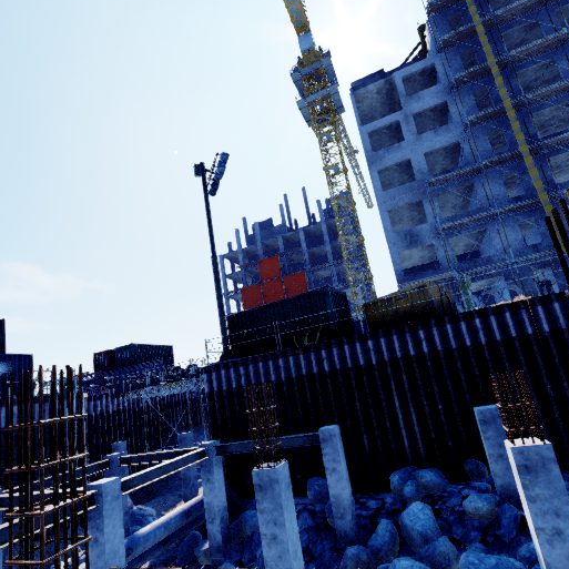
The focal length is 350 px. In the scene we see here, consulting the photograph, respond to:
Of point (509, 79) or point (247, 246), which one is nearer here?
point (509, 79)

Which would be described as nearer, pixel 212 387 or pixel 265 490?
pixel 265 490

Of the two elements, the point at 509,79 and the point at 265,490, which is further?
the point at 509,79

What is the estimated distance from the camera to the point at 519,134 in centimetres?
2643

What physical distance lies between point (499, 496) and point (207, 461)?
978 centimetres

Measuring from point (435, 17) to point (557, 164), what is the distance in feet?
56.3

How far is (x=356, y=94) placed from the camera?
35279 millimetres

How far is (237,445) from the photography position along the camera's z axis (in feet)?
43.7

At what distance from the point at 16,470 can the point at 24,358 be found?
20455mm

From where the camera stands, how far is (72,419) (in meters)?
3.80

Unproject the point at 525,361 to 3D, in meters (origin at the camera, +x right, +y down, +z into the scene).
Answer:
(8.43, 2.72, 12.29)

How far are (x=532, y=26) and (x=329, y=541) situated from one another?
1626 inches

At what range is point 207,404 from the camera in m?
16.5

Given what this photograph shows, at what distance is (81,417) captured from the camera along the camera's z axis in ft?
12.2

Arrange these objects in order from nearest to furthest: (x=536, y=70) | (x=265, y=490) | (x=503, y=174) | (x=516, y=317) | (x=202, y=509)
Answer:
(x=265, y=490) → (x=516, y=317) → (x=202, y=509) → (x=503, y=174) → (x=536, y=70)

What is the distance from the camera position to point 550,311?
40.7ft

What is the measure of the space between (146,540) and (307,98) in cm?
5049

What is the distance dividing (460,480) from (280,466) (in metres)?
8.47

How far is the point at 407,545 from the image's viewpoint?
10.1 m

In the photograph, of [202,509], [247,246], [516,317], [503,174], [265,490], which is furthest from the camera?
[247,246]

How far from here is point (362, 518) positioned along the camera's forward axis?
11.7m

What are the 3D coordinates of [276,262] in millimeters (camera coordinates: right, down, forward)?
(-1260, -3475, 59437)

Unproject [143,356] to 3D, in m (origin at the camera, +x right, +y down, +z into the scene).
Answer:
(-14.82, 7.72, 37.02)
